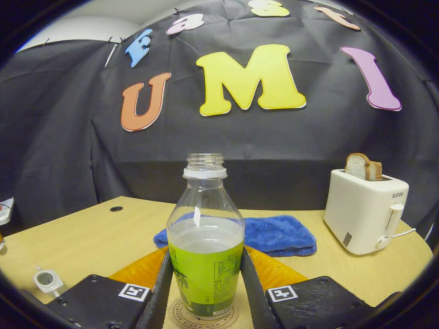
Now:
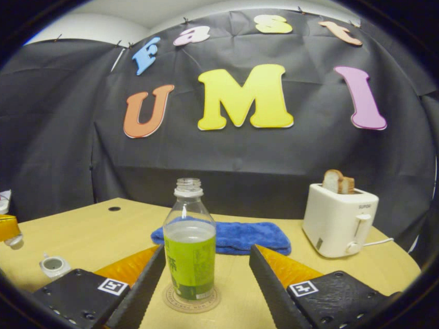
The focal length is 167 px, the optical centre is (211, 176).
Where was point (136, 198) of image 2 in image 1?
[139, 195]
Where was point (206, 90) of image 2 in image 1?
[206, 74]
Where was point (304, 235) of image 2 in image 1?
[328, 230]
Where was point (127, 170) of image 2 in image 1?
[128, 166]
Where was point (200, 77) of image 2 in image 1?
[198, 62]
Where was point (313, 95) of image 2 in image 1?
[322, 75]
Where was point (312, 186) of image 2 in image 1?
[334, 173]
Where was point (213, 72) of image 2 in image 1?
[211, 55]
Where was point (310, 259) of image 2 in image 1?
[336, 258]
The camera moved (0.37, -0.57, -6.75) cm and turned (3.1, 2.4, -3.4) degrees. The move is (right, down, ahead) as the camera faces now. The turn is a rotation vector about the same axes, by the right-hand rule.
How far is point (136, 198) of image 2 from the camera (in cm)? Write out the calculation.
Match in image 1: (139, 195)
Lens distortion: too large to triangulate
Depth ≈ 81.0 cm
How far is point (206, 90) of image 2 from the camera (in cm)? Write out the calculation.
Match in image 1: (206, 74)
Lens distortion: too large to triangulate
Depth ≈ 62.6 cm
